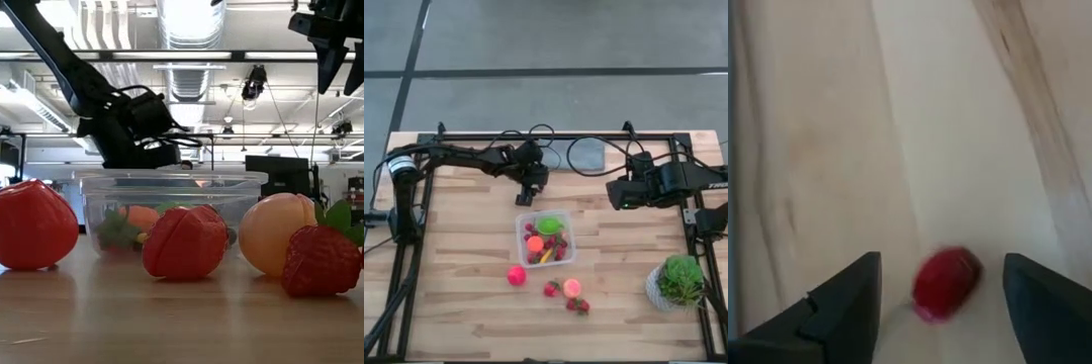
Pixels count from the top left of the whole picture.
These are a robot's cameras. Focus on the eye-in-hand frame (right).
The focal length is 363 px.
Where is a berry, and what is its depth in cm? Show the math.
Location: (943, 284)
Edges: (918, 314), (969, 250)
Apparent span = √((969 − 918)² + (314 − 250)²) = 82 px
Actual span ≈ 2.5 cm
Distance from the camera = focal length × actual span ÷ apparent span = 363 × 2.5 ÷ 82 = 11.1 cm
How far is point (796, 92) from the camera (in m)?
0.144
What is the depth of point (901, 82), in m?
0.137
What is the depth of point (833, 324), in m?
0.064
